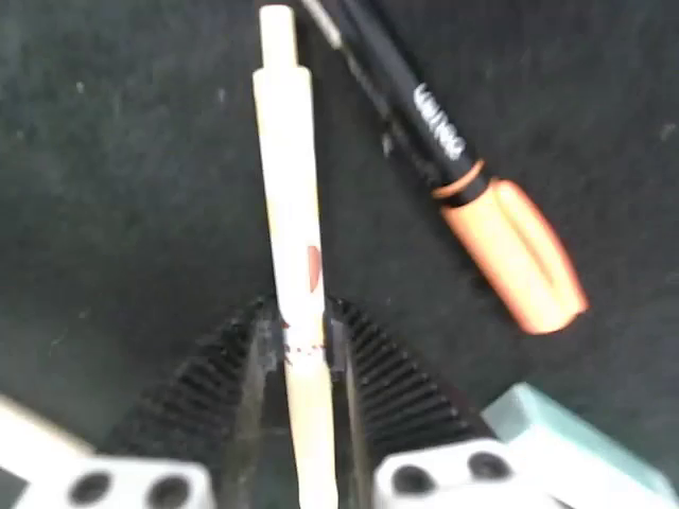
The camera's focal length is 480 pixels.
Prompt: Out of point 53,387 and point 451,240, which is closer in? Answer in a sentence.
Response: Point 451,240 is nearer.

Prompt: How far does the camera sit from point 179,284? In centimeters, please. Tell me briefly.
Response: 12.3 cm or so.

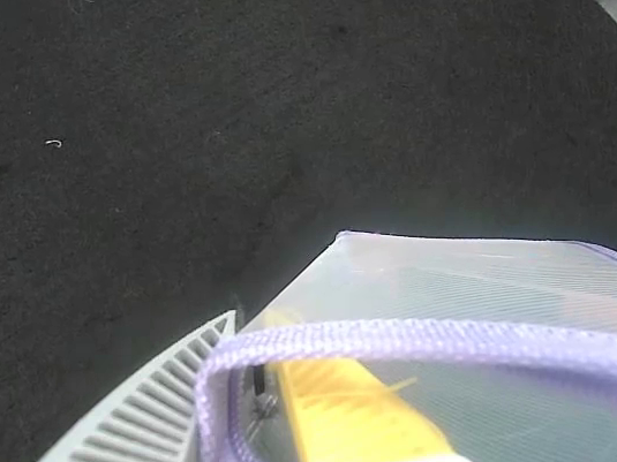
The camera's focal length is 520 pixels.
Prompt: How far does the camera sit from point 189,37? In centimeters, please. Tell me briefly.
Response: 27.2 cm or so.

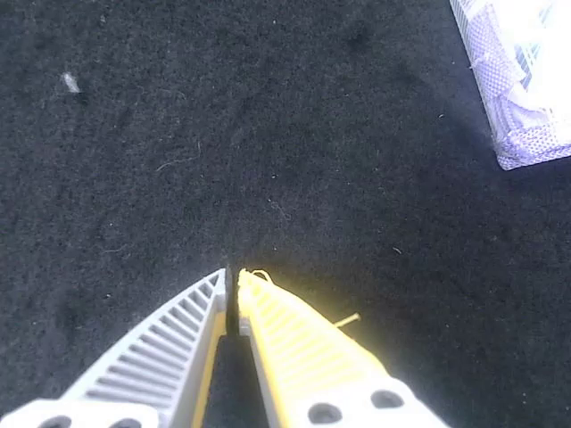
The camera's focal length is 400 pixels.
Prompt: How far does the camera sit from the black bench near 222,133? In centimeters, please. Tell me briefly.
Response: 15.6 cm or so.

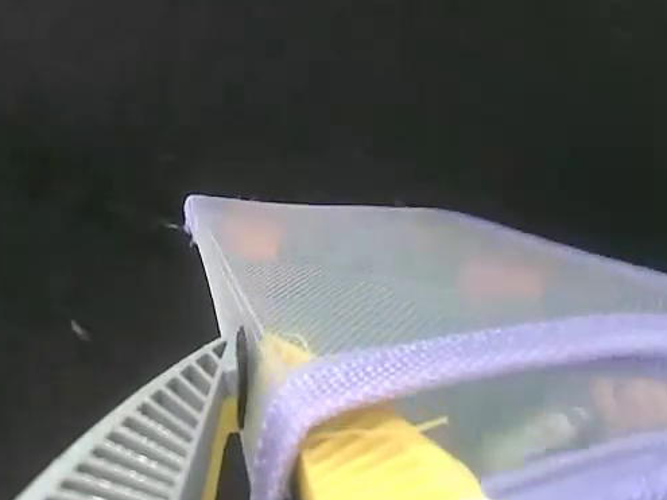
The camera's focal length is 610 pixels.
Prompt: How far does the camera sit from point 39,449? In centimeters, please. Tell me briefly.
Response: 29.5 cm or so.

